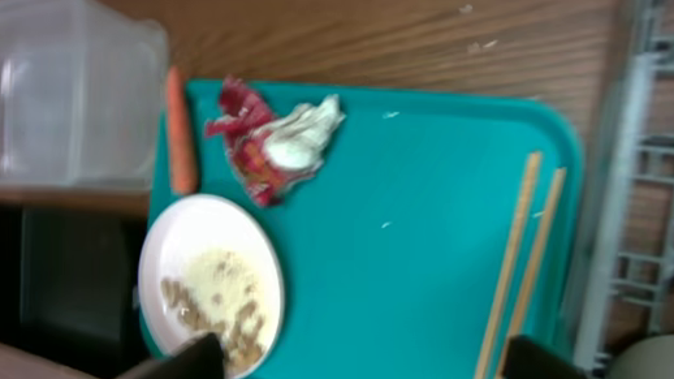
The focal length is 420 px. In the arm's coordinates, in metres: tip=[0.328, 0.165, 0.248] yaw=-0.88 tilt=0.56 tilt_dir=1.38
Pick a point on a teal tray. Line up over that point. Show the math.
Teal tray: at (387, 229)
Going straight down, the gripper lands at: (485, 244)
Offset right in the picture ~ -0.082 m
Offset up in the picture ~ 0.009 m
Picture right, in the arm's axes = (cos(yaw), sin(yaw)) = (cos(-0.88), sin(-0.88)) = (0.637, -0.771)
Picture up, in the arm's axes = (-sin(yaw), cos(yaw)) = (0.771, 0.637)
Move = offset right * picture right + offset up * picture up = -0.082 * (0.637, -0.771) + 0.009 * (0.771, 0.637) = (-0.045, 0.069) m
New position = tip + move = (0.328, 0.165) + (-0.045, 0.069) = (0.283, 0.234) m
Distance to move = sqrt((-0.045)**2 + 0.069**2) = 0.082 m
Already lined up (within 0.02 m)? 0.082 >= 0.02, so no
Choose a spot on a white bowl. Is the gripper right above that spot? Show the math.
White bowl: at (204, 223)
Going straight down, the gripper lands at: (485, 244)
Offset right in the picture ~ -0.276 m
Offset up in the picture ~ 0.009 m
Picture right, in the arm's axes = (cos(yaw), sin(yaw)) = (cos(-0.88), sin(-0.88)) = (0.637, -0.771)
Picture up, in the arm's axes = (-sin(yaw), cos(yaw)) = (0.771, 0.637)
Move = offset right * picture right + offset up * picture up = -0.276 * (0.637, -0.771) + 0.009 * (0.771, 0.637) = (-0.169, 0.219) m
New position = tip + move = (0.328, 0.165) + (-0.169, 0.219) = (0.159, 0.384) m
Distance to move = sqrt((-0.169)**2 + 0.219**2) = 0.277 m
Lined up (within 0.02 m)? 0.277 >= 0.02, so no
